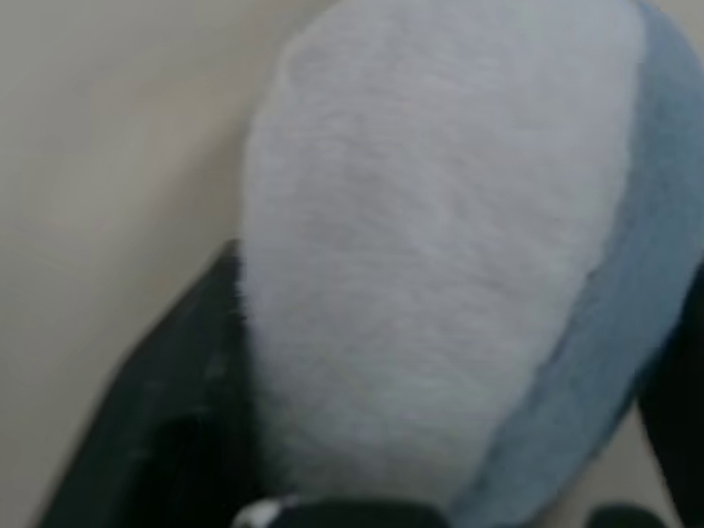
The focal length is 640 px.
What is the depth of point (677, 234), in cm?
7.0
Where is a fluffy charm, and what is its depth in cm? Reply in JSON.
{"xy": [486, 144], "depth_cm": 6.4}
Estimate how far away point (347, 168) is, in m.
0.064
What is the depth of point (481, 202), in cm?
6.2
